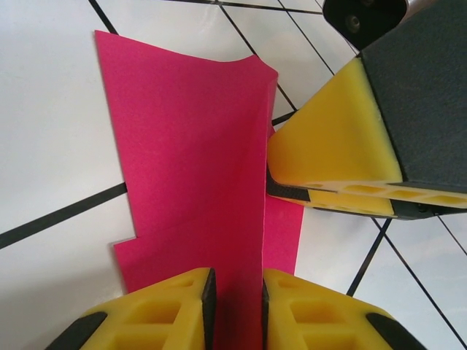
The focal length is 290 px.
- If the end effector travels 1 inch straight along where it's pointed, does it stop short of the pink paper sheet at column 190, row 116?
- yes
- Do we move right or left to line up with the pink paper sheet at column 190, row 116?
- left
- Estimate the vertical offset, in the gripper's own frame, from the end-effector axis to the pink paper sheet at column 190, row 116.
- up 1.4 inches
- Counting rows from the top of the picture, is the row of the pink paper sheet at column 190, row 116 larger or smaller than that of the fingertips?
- smaller
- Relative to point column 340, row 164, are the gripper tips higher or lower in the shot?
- lower
